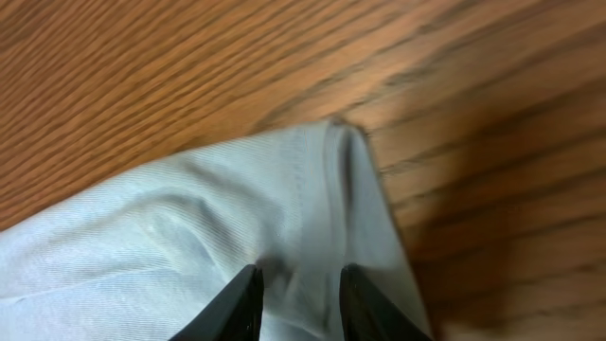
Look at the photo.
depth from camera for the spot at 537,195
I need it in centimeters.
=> Roughly 7.8 centimeters
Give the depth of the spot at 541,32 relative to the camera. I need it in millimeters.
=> Roughly 73 millimeters
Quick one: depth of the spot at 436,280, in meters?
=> Roughly 0.089 meters
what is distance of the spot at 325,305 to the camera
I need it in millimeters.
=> Roughly 103 millimeters
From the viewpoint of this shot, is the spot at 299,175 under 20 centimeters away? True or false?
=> True
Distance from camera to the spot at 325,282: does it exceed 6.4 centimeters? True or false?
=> True
